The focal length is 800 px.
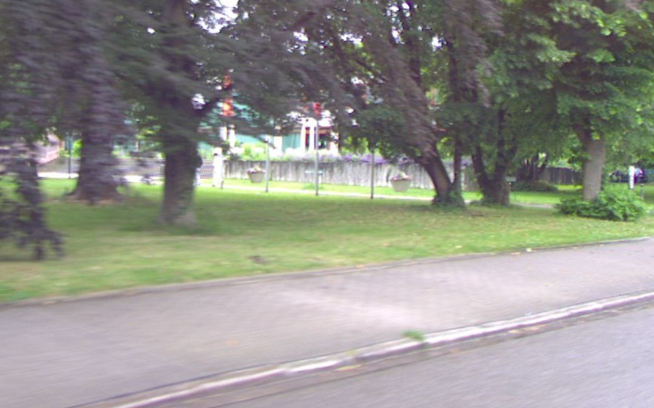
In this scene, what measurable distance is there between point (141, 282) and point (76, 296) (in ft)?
3.02

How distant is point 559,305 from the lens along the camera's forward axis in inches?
392

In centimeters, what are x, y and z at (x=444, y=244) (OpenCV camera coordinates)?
(190, 64, 1397)

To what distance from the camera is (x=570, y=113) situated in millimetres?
22755

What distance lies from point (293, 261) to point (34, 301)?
4107 millimetres

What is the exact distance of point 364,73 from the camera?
26.9m

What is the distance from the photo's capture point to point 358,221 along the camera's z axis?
18.7 m

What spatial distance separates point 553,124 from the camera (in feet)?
77.8

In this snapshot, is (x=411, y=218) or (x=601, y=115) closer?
(x=411, y=218)

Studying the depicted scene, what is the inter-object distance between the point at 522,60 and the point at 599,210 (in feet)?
15.6

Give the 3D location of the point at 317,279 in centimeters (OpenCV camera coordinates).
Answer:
(-15, 92, 1026)

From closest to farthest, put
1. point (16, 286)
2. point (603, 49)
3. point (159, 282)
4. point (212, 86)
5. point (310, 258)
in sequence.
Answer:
point (16, 286) < point (159, 282) < point (310, 258) < point (212, 86) < point (603, 49)

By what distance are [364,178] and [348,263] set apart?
123 feet

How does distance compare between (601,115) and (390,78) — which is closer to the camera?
(390,78)

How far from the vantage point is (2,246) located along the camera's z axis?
10.8 m

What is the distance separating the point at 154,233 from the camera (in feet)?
43.9

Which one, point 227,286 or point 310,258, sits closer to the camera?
point 227,286

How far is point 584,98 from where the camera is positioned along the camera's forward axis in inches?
871

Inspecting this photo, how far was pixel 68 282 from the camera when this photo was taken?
27.3ft

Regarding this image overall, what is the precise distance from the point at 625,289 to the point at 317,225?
22.0 feet

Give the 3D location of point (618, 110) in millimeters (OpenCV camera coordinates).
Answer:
(7609, -2427, 22913)

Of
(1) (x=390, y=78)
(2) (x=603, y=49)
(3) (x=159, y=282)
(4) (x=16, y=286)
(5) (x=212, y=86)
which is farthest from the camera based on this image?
(2) (x=603, y=49)

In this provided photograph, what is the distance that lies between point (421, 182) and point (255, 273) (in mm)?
37318
